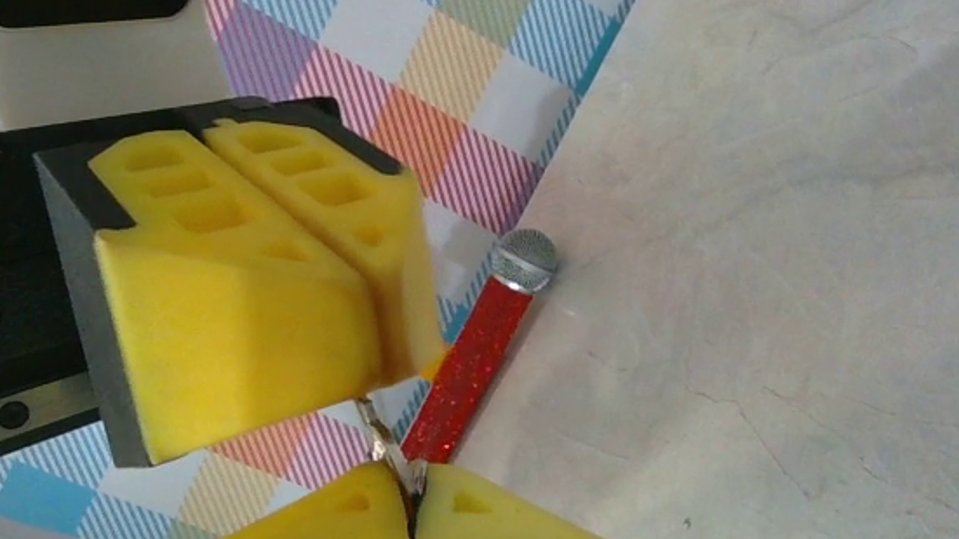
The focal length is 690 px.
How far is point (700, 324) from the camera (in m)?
0.364
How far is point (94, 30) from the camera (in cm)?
13.6
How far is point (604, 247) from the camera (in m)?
0.492
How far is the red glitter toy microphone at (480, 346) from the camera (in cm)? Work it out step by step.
Real size ≈ 4.2 cm
Opposite edges: (457, 335), (504, 358)
Apparent size = √((504 - 457)² + (358 - 335)²) = 52 px
Depth = focal length × real size / apparent size = 690 × 4.2 / 52 = 55.7 cm
